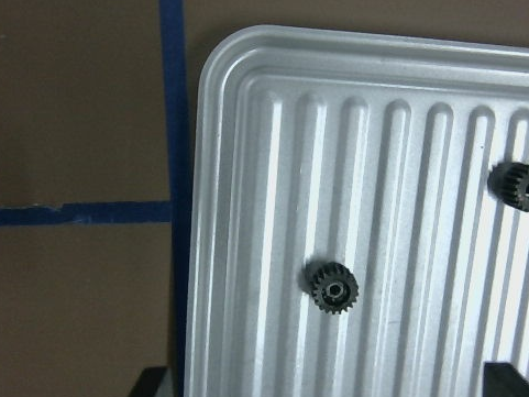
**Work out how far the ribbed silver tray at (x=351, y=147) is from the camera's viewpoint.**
23.1 cm

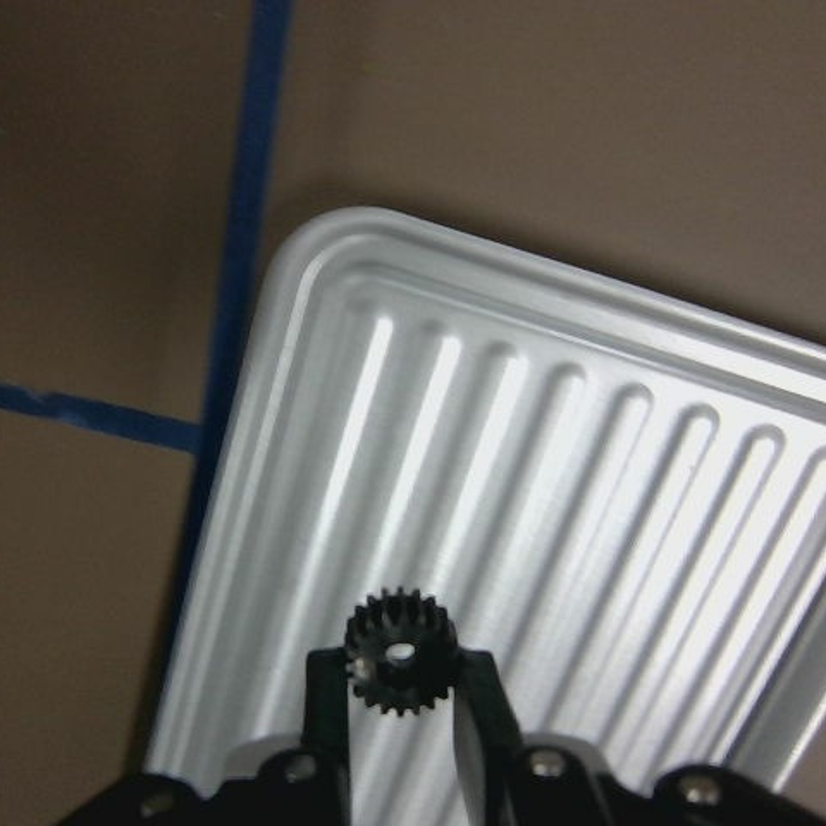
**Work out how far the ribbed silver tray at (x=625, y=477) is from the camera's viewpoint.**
23.6 cm

